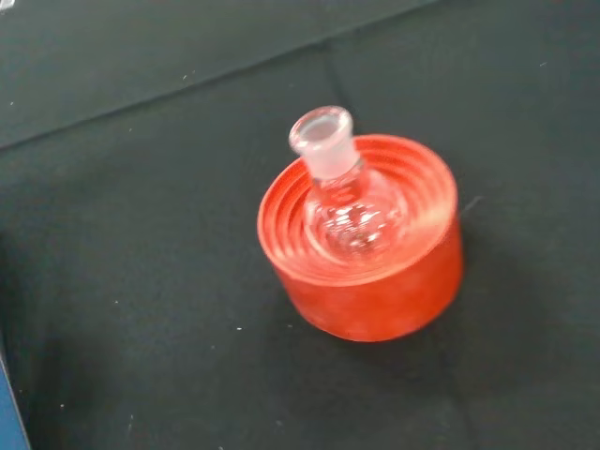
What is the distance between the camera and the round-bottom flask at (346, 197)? I'd say 26.5 cm.
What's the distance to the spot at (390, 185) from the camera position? It's about 27.5 cm away.
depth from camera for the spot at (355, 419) Around 25.7 cm.
